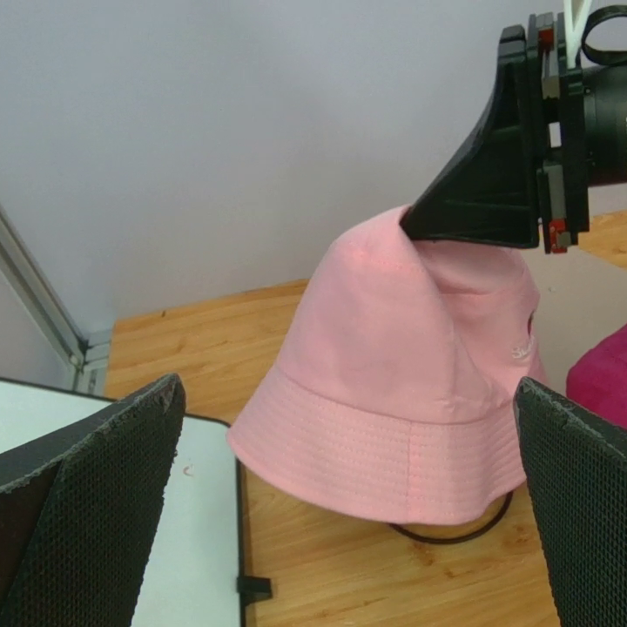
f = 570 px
Can you say whether moving the gripper left would take it toward the brim @ (305,438)? Yes or no?
Answer:
Yes
Looking across the image horizontally, which side of the gripper fingers is the pink hat @ (374,428) on?
Answer:
Right
